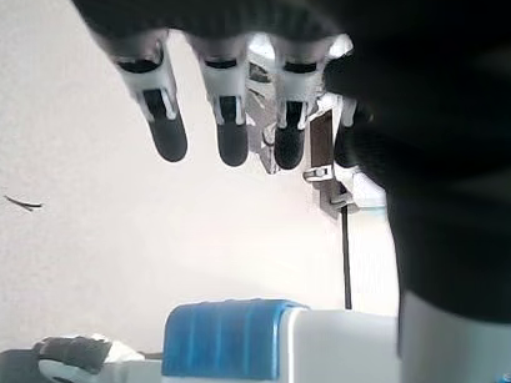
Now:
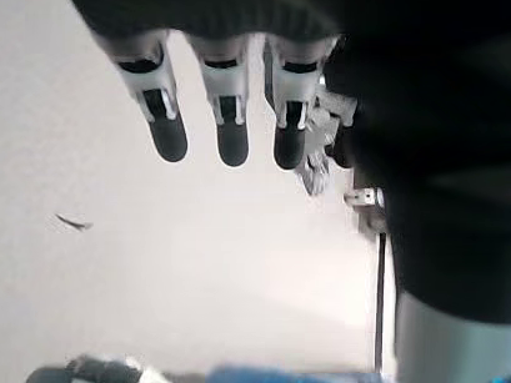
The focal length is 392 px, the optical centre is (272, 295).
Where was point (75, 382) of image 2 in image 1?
[42, 362]
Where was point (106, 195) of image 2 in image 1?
[55, 175]
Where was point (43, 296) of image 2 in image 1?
out of view
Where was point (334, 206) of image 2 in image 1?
[295, 184]
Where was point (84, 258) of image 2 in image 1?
[38, 240]
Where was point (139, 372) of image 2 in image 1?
[107, 345]
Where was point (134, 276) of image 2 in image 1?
[93, 256]
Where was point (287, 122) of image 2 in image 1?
on the gripper
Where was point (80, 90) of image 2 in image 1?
[17, 70]
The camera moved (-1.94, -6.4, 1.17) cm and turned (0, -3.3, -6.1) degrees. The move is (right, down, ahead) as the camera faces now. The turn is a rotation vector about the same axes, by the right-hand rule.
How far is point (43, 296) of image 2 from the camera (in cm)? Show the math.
Same point in image 1: out of view, so can't triangulate
Depth ~ 57.4 cm
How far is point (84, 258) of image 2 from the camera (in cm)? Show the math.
Same point in image 1: (38, 240)
Lens distortion: small
With the camera's turn undone = (38, 240) rotated by (0, 3.3, 6.1) degrees = (74, 219)
Shift in y = 219 - 258 = -39 px
Pixels from centre = 219 - 295 = -76 px
Depth = (focal length * move down - pixels from centre * move ahead) / shift = (392 * (-6.4) - (-76) * 1.17) / (-39) = (-2508.8 - (-88.92)) / (-39) = -2419.88 / (-39) = 62.0 cm
